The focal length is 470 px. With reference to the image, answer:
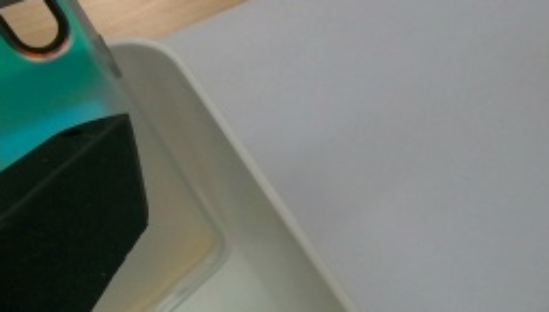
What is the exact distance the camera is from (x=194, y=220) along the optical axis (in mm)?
219

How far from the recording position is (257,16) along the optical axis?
313 millimetres

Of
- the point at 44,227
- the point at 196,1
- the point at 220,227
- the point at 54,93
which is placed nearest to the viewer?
the point at 44,227

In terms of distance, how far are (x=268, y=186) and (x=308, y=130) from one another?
0.420ft

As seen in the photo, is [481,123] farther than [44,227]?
Yes

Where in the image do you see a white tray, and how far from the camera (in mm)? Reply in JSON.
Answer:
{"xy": [242, 173], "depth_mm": 156}

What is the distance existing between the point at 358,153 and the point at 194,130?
10.7cm

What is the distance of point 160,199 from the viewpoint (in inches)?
8.15

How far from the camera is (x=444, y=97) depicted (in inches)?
10.93

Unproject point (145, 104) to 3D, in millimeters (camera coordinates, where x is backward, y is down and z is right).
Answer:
(-187, -19, -48)

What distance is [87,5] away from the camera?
0.343 m

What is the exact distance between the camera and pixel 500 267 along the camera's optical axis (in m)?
0.221

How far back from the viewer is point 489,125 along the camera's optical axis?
0.266 m

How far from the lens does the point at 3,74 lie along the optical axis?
15.7cm

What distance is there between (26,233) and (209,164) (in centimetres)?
12.7

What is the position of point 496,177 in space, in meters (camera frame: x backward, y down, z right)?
(-0.248, 0.012, 0.125)

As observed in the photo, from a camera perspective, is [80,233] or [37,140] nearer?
[80,233]

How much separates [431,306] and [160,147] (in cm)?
14.2
